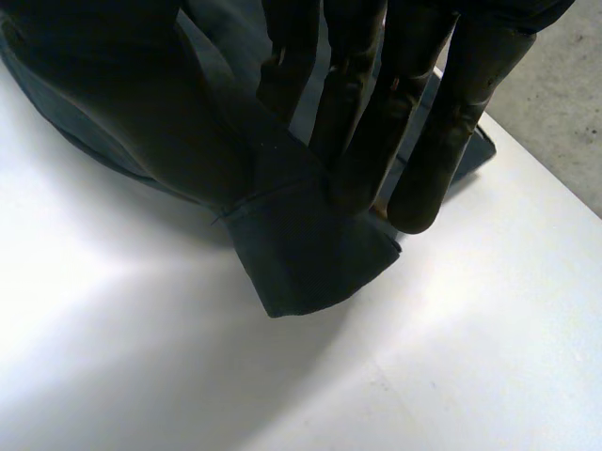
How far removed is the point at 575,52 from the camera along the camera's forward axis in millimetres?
533

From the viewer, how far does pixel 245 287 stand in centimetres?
19.5

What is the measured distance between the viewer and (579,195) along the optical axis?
1.834 ft

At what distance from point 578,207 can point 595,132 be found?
0.110 meters

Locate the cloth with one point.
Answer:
(310, 255)

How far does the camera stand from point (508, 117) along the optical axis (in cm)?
61.3

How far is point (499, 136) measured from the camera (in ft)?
1.919

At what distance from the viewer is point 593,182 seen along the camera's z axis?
0.546 m

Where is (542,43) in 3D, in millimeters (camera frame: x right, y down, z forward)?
(373, -273, 560)

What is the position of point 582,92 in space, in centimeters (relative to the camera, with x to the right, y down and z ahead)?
(41.6, -19.0, 53.5)

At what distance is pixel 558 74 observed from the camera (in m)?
0.552

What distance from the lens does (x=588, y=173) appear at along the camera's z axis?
548mm
